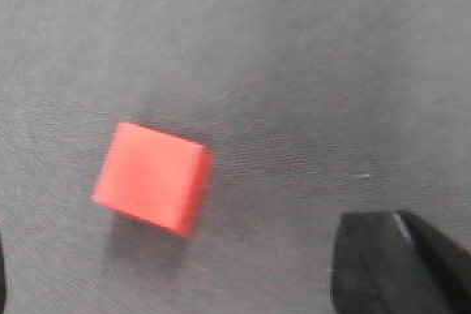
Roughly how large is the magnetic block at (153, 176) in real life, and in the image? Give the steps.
True size ~ 4.2 cm
Edge pixels: (106, 161), (202, 193)
Size in the image = sqrt((202 - 106)**2 + (193 - 161)**2) = 101 px
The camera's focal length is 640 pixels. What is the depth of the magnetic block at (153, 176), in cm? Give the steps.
Depth = focal length * true size / size in the image = 640 * 4.2 / 101 = 26.6 cm
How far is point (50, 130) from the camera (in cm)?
29.1
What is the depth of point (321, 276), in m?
0.257
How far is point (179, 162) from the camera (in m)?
0.245
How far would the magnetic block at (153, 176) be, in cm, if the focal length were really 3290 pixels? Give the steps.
Depth = focal length * true size / size in the image = 3290 * 4.2 / 101 = 136.8 cm
